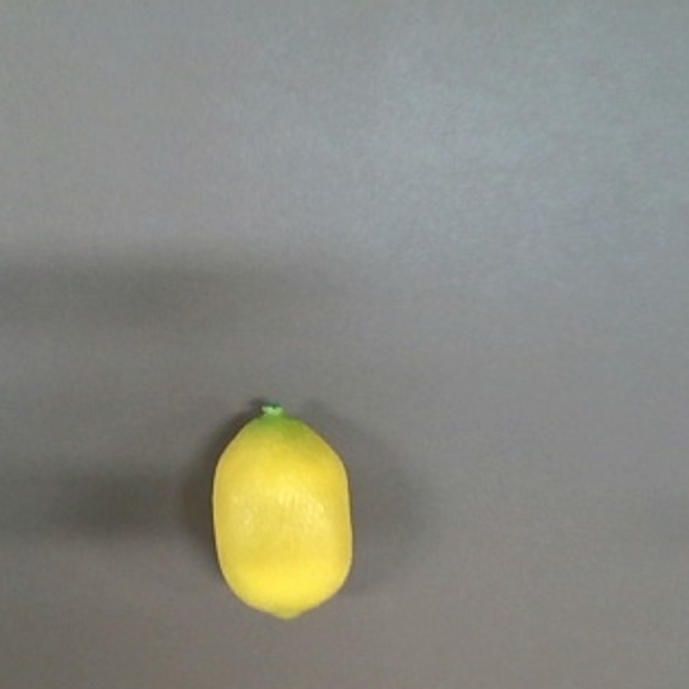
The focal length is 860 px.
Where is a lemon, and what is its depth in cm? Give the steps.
Location: (282, 518)
Endpoints: (282, 410), (282, 617)
Apparent size = 617 - 410 = 207 px
Actual size: about 8.9 cm
Distance from the camera = focal length * actual size / apparent size = 860 * 8.9 / 207 = 37.0 cm
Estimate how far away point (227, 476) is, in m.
0.36
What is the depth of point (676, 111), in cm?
35.5
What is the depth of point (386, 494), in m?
0.40
